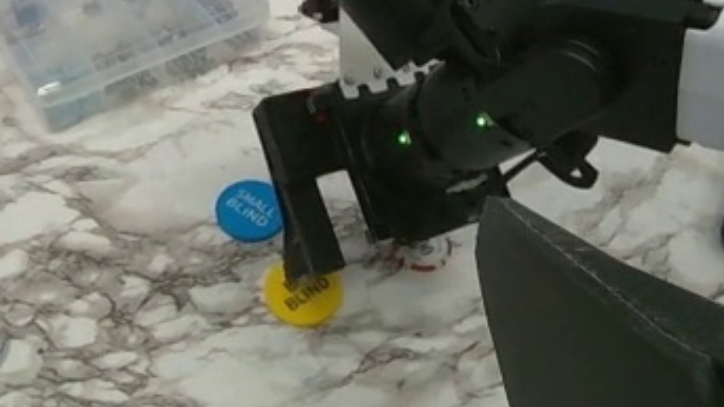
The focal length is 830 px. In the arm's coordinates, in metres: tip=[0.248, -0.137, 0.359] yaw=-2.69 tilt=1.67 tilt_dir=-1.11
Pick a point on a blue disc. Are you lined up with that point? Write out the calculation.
Blue disc: pixel (248, 205)
Going straight down, the gripper lands: below the picture
Gap right in the picture ≈ 0.007 m
Gap up in the picture ≈ 0.271 m
Picture right, in the arm's axes = (cos(yaw), sin(yaw)) = (cos(-2.69), sin(-2.69)) = (-0.900, -0.436)
Picture up, in the arm's axes = (-sin(yaw), cos(yaw)) = (0.436, -0.900)
Move = gap right × picture right + gap up × picture up = 0.007 × (-0.900, -0.436) + 0.271 × (0.436, -0.900) = (0.112, -0.247) m
New position = tip + move = (0.248, -0.137) + (0.112, -0.247) = (0.360, -0.384) m
Distance to move = √(0.112² + (-0.247)²) = 0.271 m
Lined up (within 0.02 m)? 0.271 ≥ 0.02, so no
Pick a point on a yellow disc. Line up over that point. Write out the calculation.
Yellow disc: pixel (305, 304)
Going straight down, the gripper lands: below the picture
Gap right in the picture ≈ 0.045 m
Gap up in the picture ≈ 0.195 m
Picture right, in the arm's axes = (cos(yaw), sin(yaw)) = (cos(-2.69), sin(-2.69)) = (-0.900, -0.436)
Picture up, in the arm's axes = (-sin(yaw), cos(yaw)) = (0.436, -0.900)
Move = gap right × picture right + gap up × picture up = 0.045 × (-0.900, -0.436) + 0.195 × (0.436, -0.900) = (0.045, -0.195) m
New position = tip + move = (0.248, -0.137) + (0.045, -0.195) = (0.293, -0.332) m
Distance to move = √(0.045² + (-0.195)²) = 0.200 m
Lined up before the move (within 0.02 m)? 0.200 ≥ 0.02, so no
